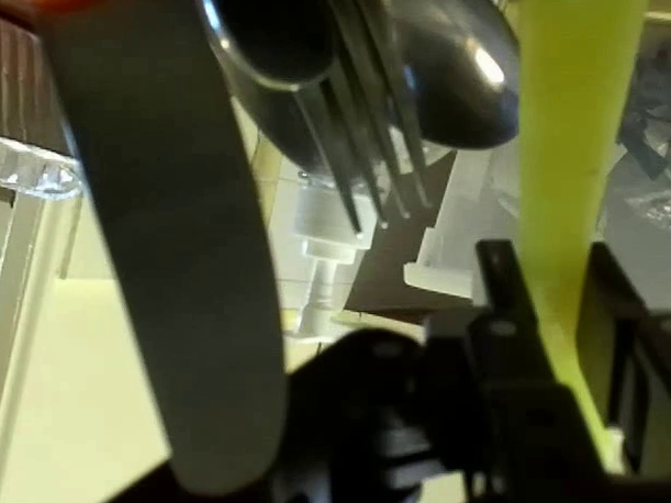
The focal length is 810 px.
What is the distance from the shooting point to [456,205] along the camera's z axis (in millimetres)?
785

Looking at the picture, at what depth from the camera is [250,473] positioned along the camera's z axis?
96 mm

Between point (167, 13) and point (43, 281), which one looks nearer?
point (167, 13)

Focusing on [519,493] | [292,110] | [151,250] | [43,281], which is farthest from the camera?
[43,281]

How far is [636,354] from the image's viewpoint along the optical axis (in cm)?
12.2

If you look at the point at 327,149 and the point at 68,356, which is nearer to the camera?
the point at 327,149

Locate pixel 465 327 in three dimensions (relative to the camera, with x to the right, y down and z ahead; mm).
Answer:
(22, 13, 136)

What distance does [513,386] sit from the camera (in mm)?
105

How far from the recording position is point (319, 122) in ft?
0.507

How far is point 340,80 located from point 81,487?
62.3cm

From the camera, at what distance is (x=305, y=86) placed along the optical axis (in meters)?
0.145

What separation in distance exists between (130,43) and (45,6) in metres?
0.015

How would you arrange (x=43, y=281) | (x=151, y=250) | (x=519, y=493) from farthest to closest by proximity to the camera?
(x=43, y=281) → (x=151, y=250) → (x=519, y=493)

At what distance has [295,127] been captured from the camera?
157 mm

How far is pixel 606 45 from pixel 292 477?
87 mm

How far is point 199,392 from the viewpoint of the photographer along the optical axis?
0.099 meters

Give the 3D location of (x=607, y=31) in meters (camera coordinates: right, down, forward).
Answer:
(0.046, -0.037, 0.131)

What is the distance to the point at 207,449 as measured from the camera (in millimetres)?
97

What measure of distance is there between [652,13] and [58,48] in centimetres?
68.0

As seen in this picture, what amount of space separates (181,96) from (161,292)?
0.097 feet

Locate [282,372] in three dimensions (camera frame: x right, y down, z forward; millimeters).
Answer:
(-6, 15, 103)

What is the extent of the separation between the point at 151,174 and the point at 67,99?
1.8cm
